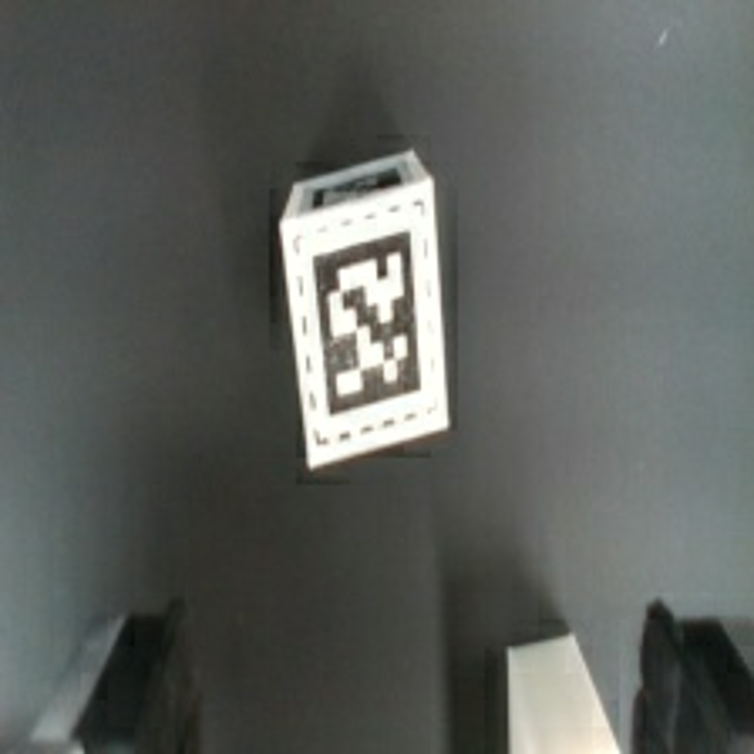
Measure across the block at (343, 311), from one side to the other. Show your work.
Physical span ≈ 3.0 cm
Opposite edges: (290, 317), (437, 301)
Span in pixels = sqrt((437 - 290)^2 + (317 - 301)^2) = 148 px
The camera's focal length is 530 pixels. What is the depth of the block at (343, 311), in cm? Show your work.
Distance from the camera = focal length * physical span / span in pixels = 530 * 3.0 / 148 = 10.7 cm
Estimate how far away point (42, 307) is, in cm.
13.3
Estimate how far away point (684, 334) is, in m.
0.15
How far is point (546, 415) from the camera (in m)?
0.15
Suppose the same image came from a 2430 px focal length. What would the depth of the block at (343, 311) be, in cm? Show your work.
Distance from the camera = focal length * physical span / span in pixels = 2430 * 3.0 / 148 = 49.3 cm
